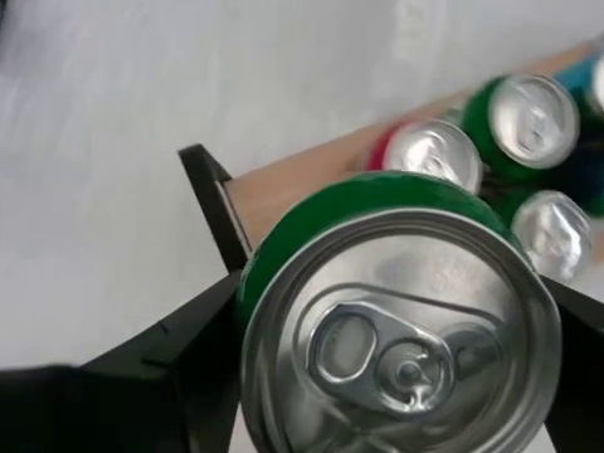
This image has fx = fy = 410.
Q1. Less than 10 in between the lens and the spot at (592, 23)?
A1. No.

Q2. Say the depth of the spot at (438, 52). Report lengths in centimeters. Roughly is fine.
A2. 39 cm.

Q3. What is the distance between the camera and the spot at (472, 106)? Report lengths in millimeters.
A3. 246 mm.

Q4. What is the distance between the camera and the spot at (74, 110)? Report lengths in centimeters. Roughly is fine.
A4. 37 cm.

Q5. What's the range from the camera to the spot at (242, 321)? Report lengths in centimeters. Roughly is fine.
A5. 8 cm.

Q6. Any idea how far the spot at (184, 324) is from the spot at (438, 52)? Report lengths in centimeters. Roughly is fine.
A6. 40 cm.

